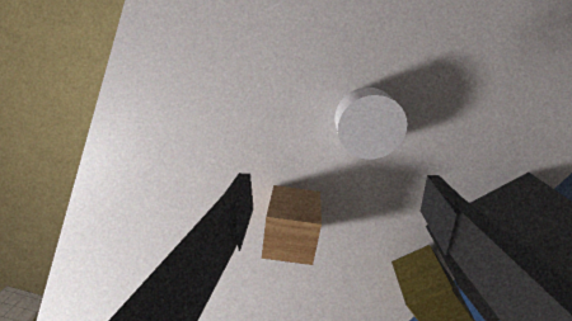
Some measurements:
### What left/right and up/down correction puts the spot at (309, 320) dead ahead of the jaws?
The sideways and vertical offset from the gripper's axis to the spot at (309, 320) is 13 millimeters to the left and 218 millimeters down.

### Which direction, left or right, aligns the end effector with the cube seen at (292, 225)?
Relative to my fingers, the cube seen at (292, 225) is on my left.

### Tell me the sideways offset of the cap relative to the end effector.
The horizontal offset in the image from the tool tip to the cap is 26 millimeters to the right.

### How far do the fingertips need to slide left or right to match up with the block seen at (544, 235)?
The lateral shift required before the jaws line up with the block seen at (544, 235) is 137 millimeters to the right.

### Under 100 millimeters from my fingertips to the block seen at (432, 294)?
No.

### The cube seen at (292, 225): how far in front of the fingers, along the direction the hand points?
The gripper's remaining advance to be level with the cube seen at (292, 225) is 40 millimeters.

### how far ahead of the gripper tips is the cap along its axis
Counting only the direction the gripper points, the cap is ahead of the jaw tips by 57 millimeters.

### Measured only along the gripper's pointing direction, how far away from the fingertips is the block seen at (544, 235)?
The forward distance from the fingertips along the gripper's pointing direction to the block seen at (544, 235) is 29 millimeters.

